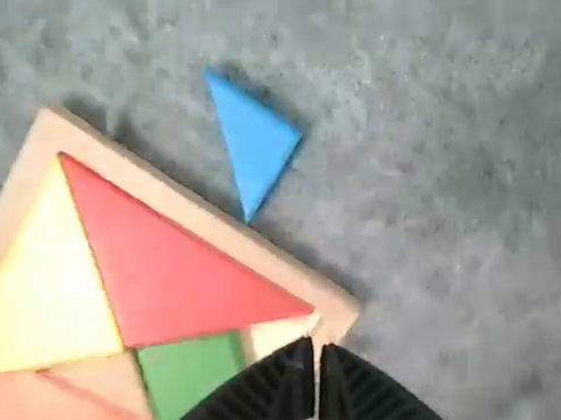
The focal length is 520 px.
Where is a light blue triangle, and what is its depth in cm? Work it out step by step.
Location: (262, 142)
Edge pixels: (227, 146), (294, 128)
Apparent span = √((294 - 227)² + (146 - 128)²) = 69 px
Real span ≈ 2.3 cm
Depth = focal length · real span / apparent span = 520 · 2.3 / 69 = 17.3 cm
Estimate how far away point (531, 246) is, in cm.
18.9
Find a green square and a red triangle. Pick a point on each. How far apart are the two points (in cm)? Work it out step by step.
Green square: pixel (186, 370), depth ≈ 19.5 cm
Red triangle: pixel (173, 288), depth ≈ 18.7 cm
Difference in the image plane ≈ 3.1 cm
Depth difference = 19.5 - 18.7 = 0.8 cm
Total distance = √(difference in the image plane² + depth difference²) = √(3.1² + 0.8²) = 3.2 cm
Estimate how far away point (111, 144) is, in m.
0.177
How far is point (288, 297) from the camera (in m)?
0.187
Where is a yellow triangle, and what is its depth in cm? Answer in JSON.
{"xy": [45, 315], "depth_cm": 19.0}
